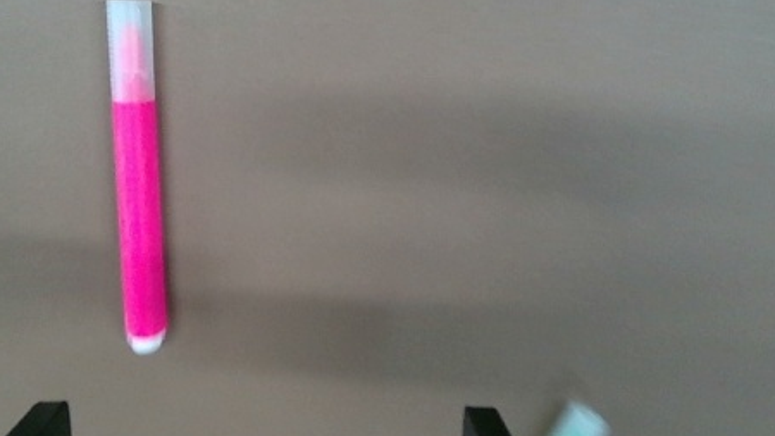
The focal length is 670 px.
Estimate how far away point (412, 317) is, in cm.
27.1
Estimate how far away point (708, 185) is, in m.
0.260
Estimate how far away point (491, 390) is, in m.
0.281
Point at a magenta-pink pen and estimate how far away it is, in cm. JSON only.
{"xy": [128, 14], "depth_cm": 23.2}
